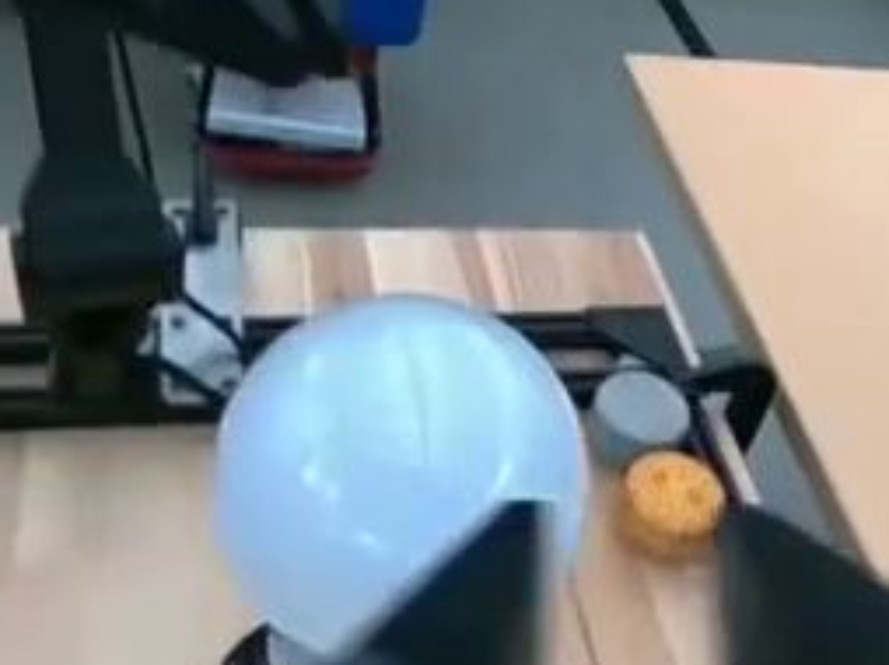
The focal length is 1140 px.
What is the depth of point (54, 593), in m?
0.600
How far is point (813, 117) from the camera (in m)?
1.063
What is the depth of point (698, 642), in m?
0.647
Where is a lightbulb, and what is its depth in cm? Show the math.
Pixel: (400, 414)
Edge pixels: (223, 541), (560, 386)
Size in pixels = √((560 - 223)² + (541 - 386)²) = 371 px
Actual size ≈ 5.4 cm
Distance from the camera = focal length × actual size / size in pixels = 1140 × 5.4 / 371 = 16.6 cm
